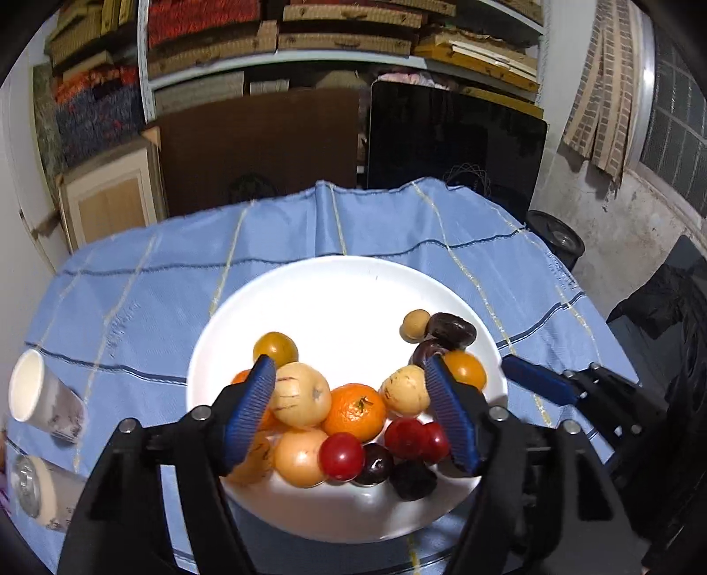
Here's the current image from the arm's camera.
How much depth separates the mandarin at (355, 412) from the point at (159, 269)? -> 148mm, approximately.
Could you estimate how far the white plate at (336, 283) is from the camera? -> Roughly 278mm.
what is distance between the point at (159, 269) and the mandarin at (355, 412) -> Roughly 326mm in a straight line.
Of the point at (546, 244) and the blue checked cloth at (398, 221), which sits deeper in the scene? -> The more distant is the point at (546, 244).
